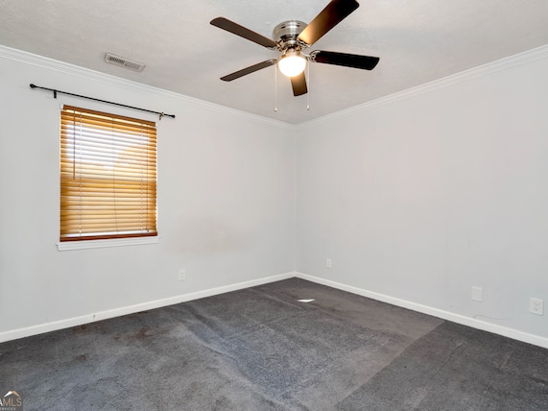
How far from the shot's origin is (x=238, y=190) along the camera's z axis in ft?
13.6

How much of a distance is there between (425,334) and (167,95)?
363cm

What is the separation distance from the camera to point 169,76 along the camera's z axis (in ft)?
9.87

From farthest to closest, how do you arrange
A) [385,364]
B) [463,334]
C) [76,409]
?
[463,334] > [385,364] > [76,409]

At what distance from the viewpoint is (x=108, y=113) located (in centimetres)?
303

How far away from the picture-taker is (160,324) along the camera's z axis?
2.92 m

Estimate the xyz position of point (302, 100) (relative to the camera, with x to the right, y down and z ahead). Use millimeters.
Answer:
(348, -1286, 3667)

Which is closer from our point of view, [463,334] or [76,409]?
[76,409]

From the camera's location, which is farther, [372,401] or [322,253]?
[322,253]

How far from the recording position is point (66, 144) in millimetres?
2805

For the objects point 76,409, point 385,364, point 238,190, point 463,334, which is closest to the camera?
point 76,409

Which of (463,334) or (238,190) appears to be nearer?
(463,334)

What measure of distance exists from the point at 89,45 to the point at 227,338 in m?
2.73

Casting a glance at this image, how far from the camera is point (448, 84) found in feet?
10.1

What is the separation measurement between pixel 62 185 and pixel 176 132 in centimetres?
130

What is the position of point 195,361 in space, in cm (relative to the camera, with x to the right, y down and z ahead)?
(-59, 117, 224)

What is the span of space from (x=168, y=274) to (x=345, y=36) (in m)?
2.98

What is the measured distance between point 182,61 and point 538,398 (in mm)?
3592

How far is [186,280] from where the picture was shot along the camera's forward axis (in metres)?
3.61

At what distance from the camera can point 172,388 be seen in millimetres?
1917

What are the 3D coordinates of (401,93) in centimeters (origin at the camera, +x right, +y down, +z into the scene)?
(145, -127, 343)

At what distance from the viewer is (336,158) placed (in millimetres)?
4216

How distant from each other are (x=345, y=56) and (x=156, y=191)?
2.41 metres
